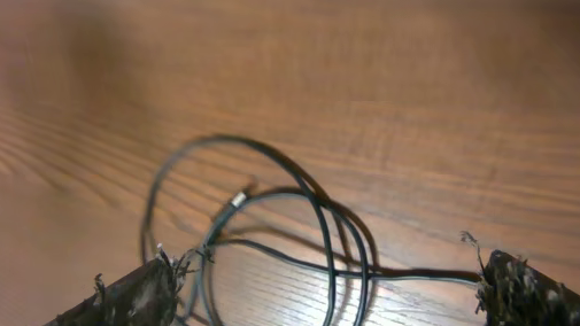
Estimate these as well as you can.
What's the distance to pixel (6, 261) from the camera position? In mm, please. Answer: 450 millimeters
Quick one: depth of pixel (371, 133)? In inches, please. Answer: 10.0 inches
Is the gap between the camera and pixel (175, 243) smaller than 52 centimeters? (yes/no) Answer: Yes
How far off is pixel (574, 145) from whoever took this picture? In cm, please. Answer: 20.0 centimeters
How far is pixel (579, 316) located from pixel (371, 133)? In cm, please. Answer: 20.3 centimeters
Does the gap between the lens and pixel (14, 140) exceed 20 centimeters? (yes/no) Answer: Yes
